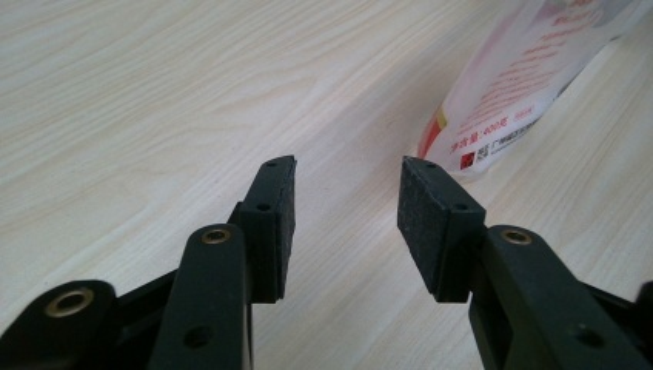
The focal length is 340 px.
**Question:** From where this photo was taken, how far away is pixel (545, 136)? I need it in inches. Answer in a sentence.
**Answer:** Pixel (545, 136) appears at a camera distance of 8.2 inches.

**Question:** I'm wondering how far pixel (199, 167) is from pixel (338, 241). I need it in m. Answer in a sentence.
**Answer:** The real-world distance between pixel (338, 241) and pixel (199, 167) is approximately 0.086 metres.

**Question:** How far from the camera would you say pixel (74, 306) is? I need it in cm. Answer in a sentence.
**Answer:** Seen from the camera, pixel (74, 306) lies at a depth of 5.9 centimetres.

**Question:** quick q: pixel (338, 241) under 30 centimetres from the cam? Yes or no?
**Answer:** Yes

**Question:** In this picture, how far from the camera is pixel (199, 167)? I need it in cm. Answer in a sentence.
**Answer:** Along the camera's viewing axis, pixel (199, 167) is 18.3 centimetres out.

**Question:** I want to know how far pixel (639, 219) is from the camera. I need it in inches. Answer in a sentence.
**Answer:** The camera is separated from pixel (639, 219) by 7.2 inches.

